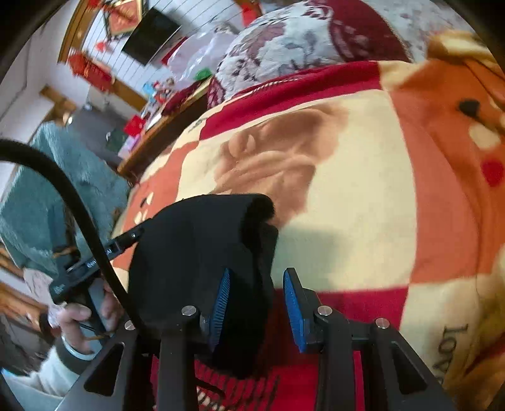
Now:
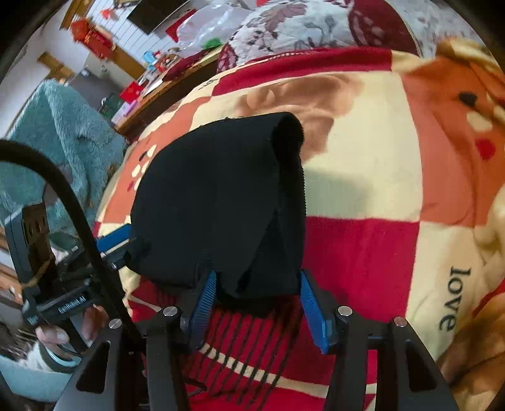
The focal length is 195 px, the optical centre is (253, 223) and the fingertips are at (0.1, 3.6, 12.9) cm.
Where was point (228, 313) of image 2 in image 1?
[217, 374]
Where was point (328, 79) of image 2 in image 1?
[310, 114]
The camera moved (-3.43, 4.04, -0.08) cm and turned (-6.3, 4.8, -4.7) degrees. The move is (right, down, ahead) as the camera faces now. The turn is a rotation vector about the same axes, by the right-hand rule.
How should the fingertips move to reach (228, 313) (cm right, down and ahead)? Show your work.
Same point in image 1: (217, 374)
Lens distortion: too large to triangulate
Estimated depth ≈ 15.1 cm
Right of the camera ≈ -2.1 cm
Down from the camera ≈ 7.5 cm
From the fingertips = (right, down, depth) - fingertips = (-2.1, 7.5, 15.1) - (0.1, 3.6, 12.9) = (-2.2, 3.9, 2.2) cm
Between the fingers? no
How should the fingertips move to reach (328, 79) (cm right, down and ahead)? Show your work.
Same point in image 1: (310, 114)
Lens distortion: too large to triangulate
Estimated depth ≈ 18.1 cm
Right of the camera ≈ 9.4 cm
Down from the camera ≈ -18.1 cm
From the fingertips = (right, down, depth) - fingertips = (9.4, -18.1, 18.1) - (0.1, 3.6, 12.9) = (9.3, -21.7, 5.2) cm
Between the fingers? no
